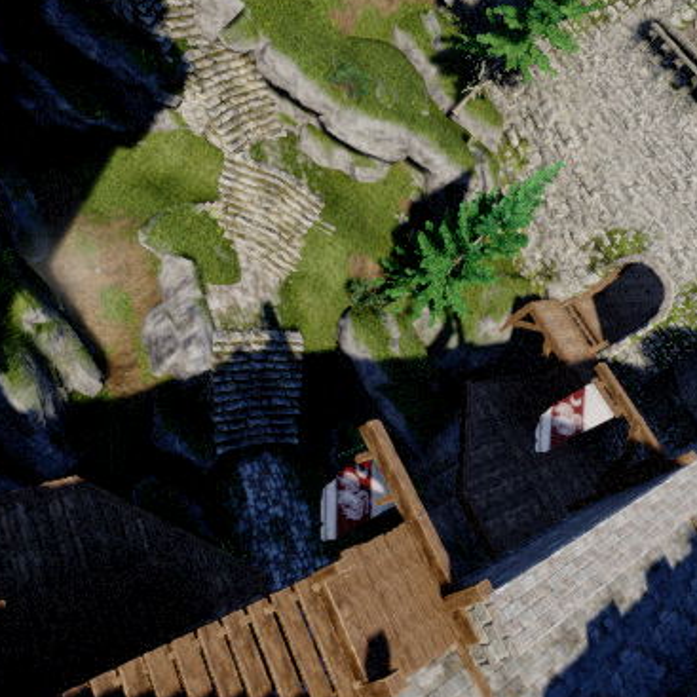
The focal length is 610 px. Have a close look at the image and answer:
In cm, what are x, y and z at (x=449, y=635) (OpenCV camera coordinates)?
(159, 466, 996)

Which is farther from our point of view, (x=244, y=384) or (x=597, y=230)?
(x=597, y=230)

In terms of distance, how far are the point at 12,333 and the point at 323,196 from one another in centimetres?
1368

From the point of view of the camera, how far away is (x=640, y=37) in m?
26.5

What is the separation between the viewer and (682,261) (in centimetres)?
2612

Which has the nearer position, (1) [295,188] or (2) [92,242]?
(2) [92,242]

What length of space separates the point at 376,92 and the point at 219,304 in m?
12.0

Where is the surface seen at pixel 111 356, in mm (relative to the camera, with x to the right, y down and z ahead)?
(-8068, 267, 19994)

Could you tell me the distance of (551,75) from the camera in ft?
88.4

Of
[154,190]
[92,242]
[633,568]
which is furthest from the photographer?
[154,190]

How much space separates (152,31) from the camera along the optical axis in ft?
66.2

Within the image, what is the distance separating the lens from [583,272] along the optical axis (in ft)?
94.5

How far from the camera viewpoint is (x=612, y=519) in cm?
1296

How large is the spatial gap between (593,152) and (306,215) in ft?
44.9

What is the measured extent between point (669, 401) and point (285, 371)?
1633cm

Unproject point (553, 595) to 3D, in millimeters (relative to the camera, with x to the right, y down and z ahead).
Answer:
(3465, 4232, 10634)

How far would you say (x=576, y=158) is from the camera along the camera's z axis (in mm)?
28444

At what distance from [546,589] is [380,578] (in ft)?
9.84

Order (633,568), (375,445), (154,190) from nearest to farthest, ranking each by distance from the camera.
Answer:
(375,445) → (633,568) → (154,190)

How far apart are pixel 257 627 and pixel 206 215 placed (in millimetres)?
16741

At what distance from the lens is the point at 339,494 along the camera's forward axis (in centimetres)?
1254

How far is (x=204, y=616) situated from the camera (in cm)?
1387

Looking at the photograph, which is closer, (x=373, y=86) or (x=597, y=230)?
(x=373, y=86)
